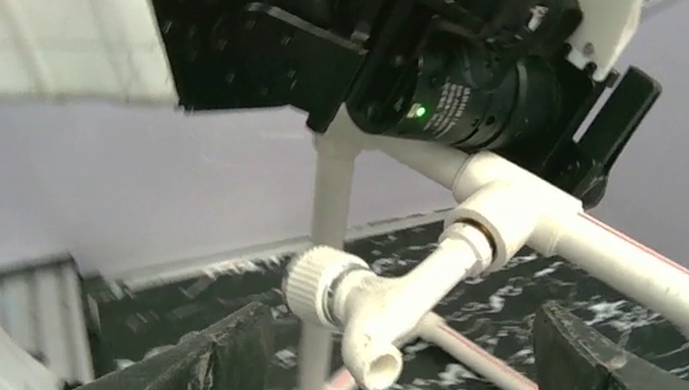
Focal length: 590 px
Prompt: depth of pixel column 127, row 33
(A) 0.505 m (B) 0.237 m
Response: B

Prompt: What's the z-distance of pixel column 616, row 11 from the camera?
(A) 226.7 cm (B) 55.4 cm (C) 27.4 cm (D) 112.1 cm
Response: C

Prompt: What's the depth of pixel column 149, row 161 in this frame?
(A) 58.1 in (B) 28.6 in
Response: B

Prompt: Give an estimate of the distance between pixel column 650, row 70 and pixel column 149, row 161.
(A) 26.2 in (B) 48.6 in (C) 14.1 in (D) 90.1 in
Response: A

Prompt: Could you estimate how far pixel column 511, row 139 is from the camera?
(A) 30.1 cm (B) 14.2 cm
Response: A

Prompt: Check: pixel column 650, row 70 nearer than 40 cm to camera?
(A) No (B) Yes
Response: A

